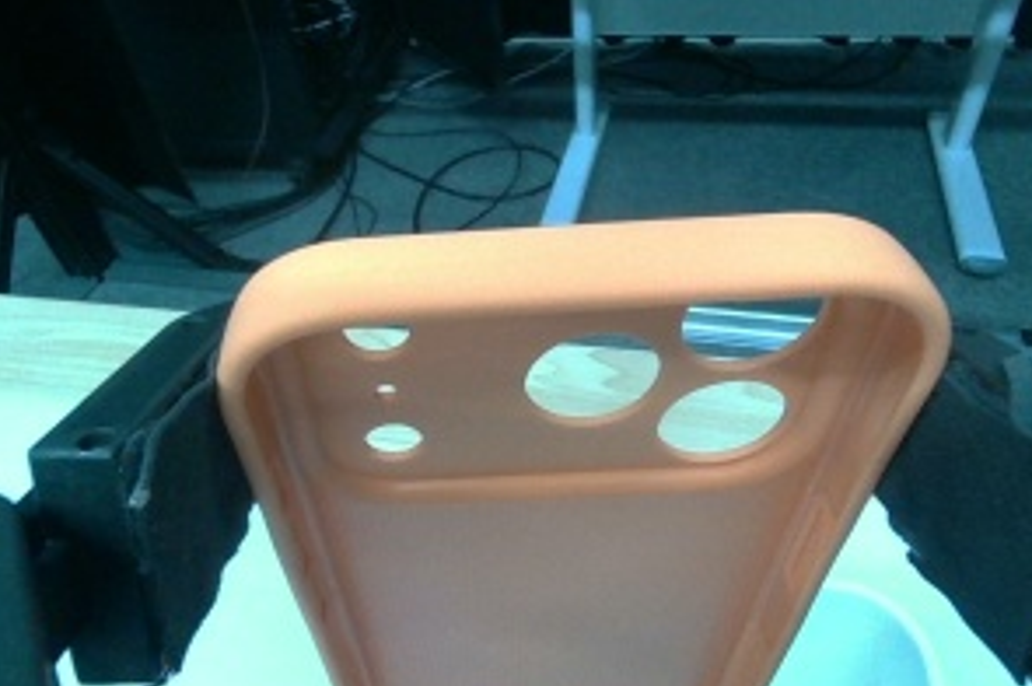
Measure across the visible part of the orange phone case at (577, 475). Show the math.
Real size ≈ 6.9 cm
Opposite edges: (255, 492), (888, 460)
Apparent size = √((888 - 255)² + (492 - 460)²) = 634 px
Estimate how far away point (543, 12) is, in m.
1.87
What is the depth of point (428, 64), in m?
2.12
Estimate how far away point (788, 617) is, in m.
0.10
